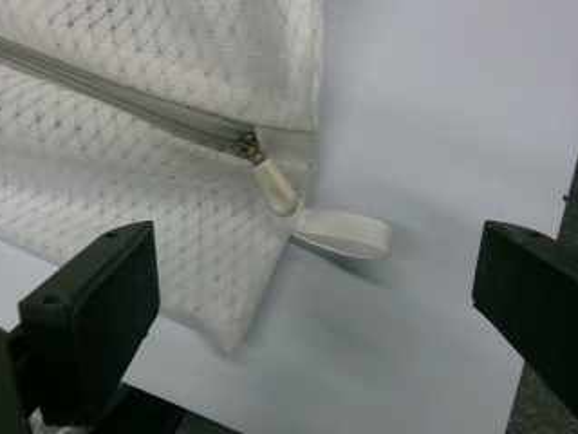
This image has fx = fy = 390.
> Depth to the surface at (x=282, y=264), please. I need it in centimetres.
15.7 cm
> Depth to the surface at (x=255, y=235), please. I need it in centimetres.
15.7 cm
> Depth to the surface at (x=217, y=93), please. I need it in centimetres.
16.1 cm
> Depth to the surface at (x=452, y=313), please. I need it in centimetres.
15.8 cm
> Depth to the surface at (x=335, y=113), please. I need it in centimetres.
17.1 cm
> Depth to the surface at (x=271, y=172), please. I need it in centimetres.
15.7 cm
